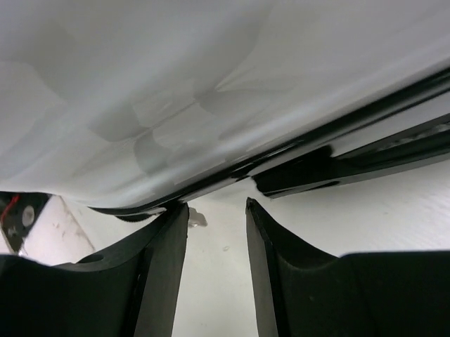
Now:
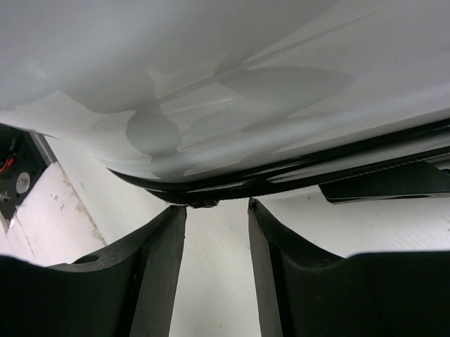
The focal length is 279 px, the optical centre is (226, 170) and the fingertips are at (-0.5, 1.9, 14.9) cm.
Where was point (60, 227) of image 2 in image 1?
[63, 252]
